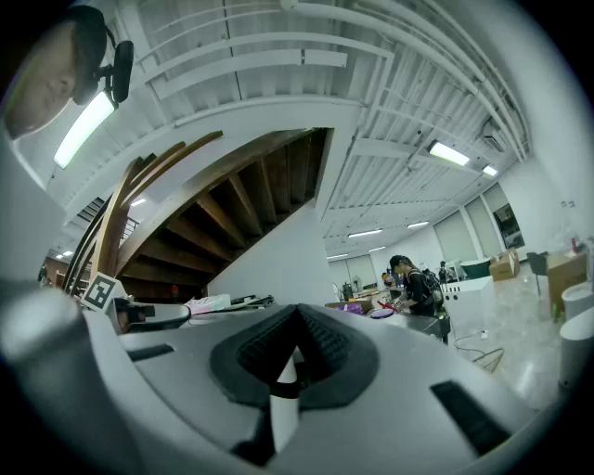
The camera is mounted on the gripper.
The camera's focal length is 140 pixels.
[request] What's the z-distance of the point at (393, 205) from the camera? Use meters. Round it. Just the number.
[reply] 3.0
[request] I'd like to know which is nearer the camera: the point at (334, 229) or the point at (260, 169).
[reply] point at (260, 169)
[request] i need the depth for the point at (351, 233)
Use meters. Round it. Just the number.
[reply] 4.0
